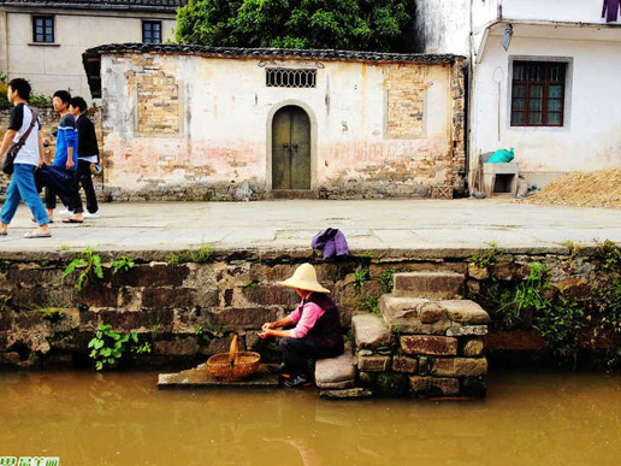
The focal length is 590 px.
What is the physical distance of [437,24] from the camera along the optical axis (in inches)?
617

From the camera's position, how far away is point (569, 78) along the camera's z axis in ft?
46.0

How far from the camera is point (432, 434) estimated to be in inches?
139

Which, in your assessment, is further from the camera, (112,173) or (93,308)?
(112,173)

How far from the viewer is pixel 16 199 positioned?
5.78 m

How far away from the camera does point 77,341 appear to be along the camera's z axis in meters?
4.78

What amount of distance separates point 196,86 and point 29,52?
37.3ft

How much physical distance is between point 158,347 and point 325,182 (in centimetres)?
977

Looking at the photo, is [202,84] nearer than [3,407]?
No

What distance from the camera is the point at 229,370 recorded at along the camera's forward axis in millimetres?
4226

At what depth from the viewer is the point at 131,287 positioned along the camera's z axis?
4.75m

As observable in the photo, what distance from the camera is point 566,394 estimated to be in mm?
4210

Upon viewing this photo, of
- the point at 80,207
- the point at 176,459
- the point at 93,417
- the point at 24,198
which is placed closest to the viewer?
the point at 176,459

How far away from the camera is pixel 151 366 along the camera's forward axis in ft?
15.7

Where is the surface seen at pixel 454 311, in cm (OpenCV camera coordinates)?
(99, 54, 406)

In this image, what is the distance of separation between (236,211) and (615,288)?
6401mm

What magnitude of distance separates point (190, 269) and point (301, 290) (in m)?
0.98

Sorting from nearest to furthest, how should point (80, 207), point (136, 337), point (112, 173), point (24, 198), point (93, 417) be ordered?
point (93, 417) → point (136, 337) → point (24, 198) → point (80, 207) → point (112, 173)

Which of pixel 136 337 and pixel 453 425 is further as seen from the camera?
pixel 136 337

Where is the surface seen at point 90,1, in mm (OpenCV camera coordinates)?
(-7987, -8404, 21280)

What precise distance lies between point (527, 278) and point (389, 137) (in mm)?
9843

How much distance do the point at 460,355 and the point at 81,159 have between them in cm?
570

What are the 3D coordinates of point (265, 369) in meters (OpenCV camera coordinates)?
(-0.35, 1.04, 4.54)
